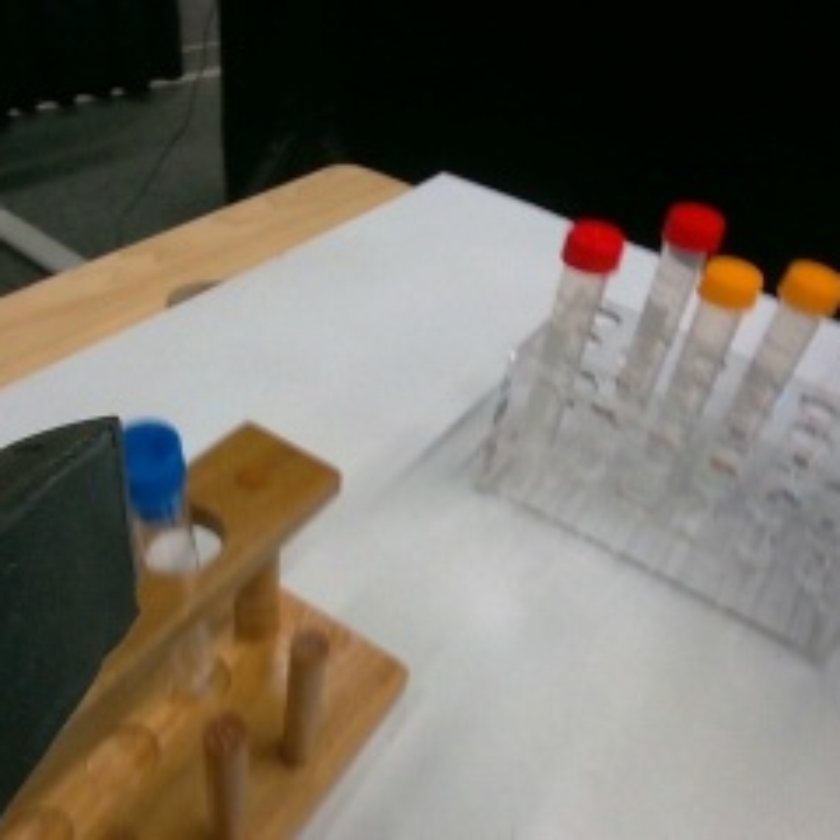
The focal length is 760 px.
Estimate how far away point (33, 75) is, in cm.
202.1
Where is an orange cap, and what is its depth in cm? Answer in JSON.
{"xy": [729, 288], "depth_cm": 26.9}
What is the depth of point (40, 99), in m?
2.072
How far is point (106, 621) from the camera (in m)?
0.080
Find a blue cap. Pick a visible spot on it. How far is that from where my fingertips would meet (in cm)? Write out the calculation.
Where the fingertips would meet: at (496, 464), depth ≈ 11.2 cm
Blue cap: at (152, 439), depth ≈ 16.3 cm
Forward = object depth − fingertip depth = 16.3 − 11.2 = 5.1 cm
Right of the fingertips ≈ -6.9 cm
Down from the fingertips ≈ -0.2 cm
Straight-line distance = √(forward² + right² + down²) = √(5.1² + (-6.9)² + (-0.2)²) = 8.6 cm
